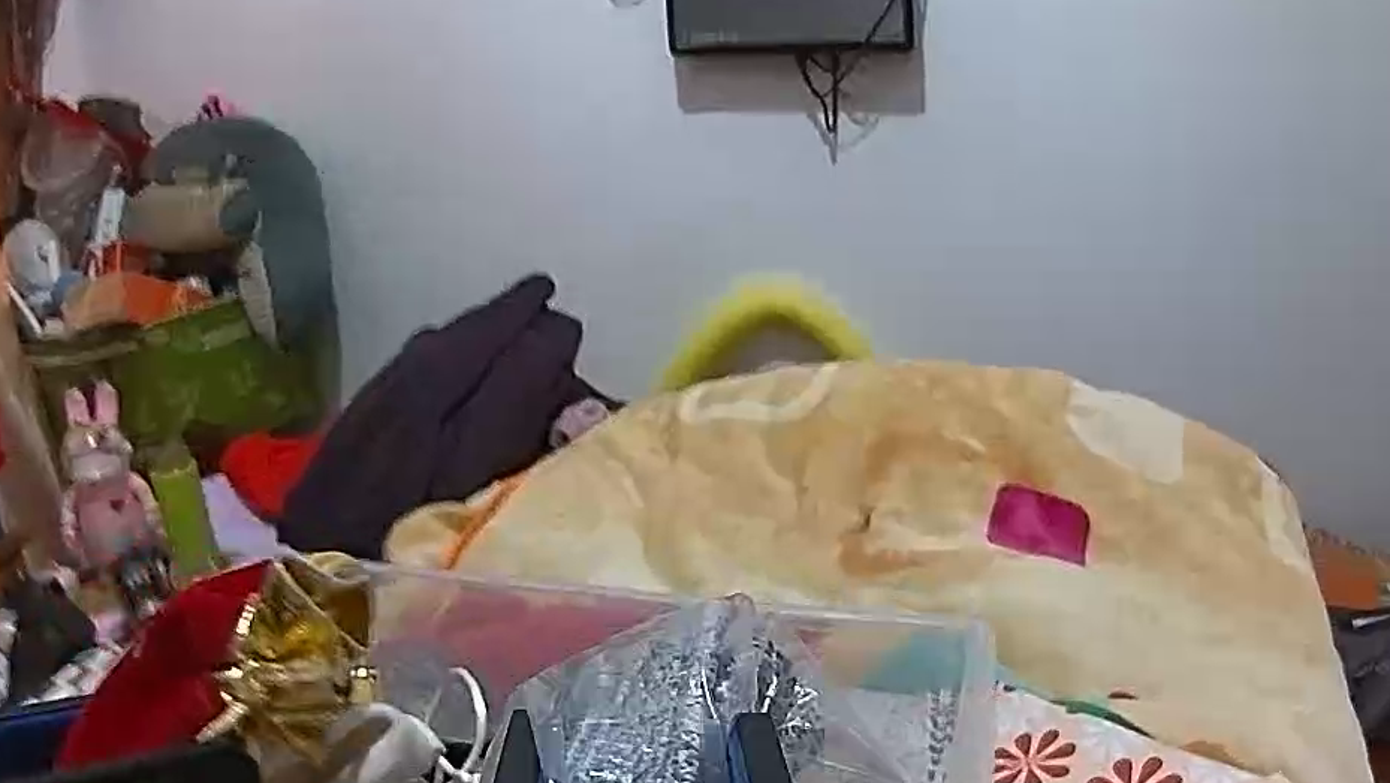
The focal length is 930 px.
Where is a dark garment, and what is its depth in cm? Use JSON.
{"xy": [470, 401], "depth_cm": 94.5}
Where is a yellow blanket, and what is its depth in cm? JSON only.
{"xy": [802, 482], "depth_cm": 77.8}
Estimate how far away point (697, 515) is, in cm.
78.3
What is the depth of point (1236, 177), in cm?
119.1
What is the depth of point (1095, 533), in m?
0.676
